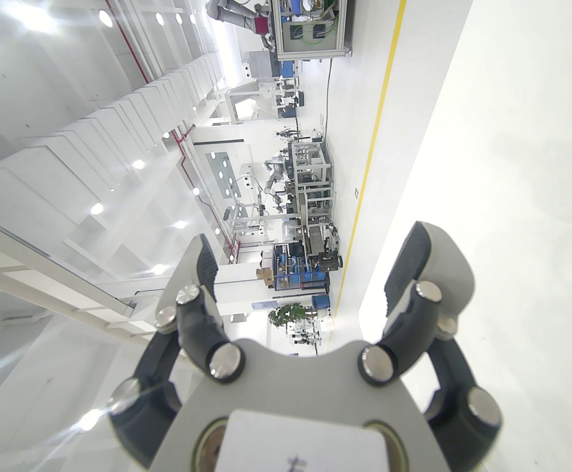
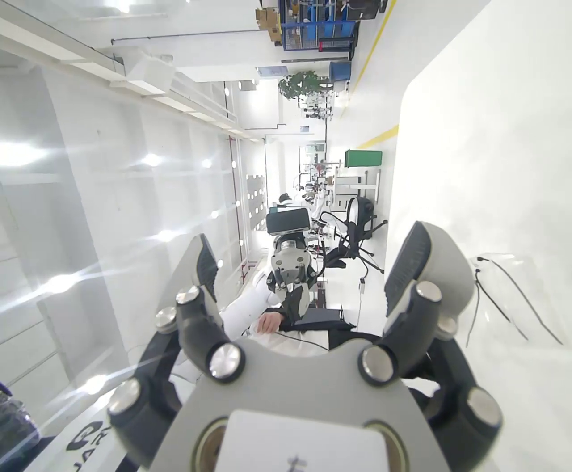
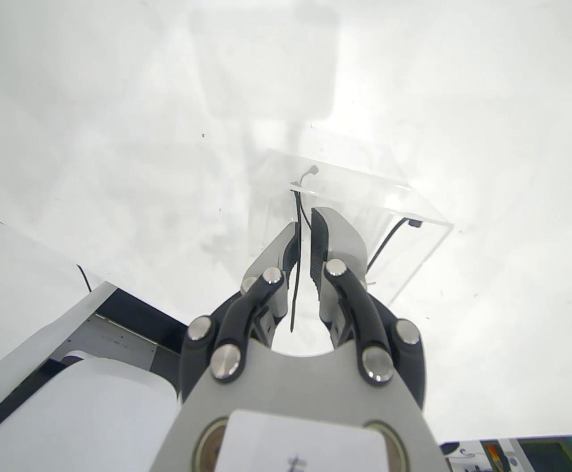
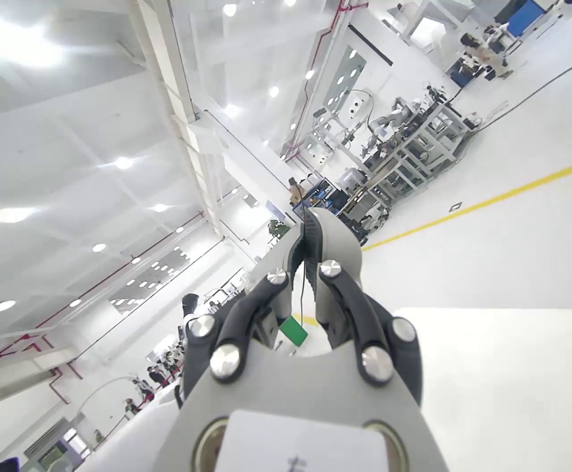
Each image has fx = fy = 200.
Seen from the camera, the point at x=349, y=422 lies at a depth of 0.05 m.
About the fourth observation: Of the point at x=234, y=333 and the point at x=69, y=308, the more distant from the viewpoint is the point at x=69, y=308.
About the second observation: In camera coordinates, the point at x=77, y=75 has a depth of 3.60 m.
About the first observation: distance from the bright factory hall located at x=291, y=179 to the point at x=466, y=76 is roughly 4.06 m
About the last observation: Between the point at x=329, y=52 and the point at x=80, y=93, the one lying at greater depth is the point at x=329, y=52.
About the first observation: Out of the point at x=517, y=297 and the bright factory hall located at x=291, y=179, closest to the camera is the point at x=517, y=297.
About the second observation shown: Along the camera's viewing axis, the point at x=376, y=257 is 3.01 m out.
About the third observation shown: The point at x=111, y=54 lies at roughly 0.10 m from the camera.
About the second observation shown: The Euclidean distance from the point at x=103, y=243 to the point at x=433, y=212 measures 5.09 m.
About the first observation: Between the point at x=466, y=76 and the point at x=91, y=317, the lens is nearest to the point at x=466, y=76.
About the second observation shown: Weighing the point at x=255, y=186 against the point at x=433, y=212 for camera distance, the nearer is the point at x=433, y=212.
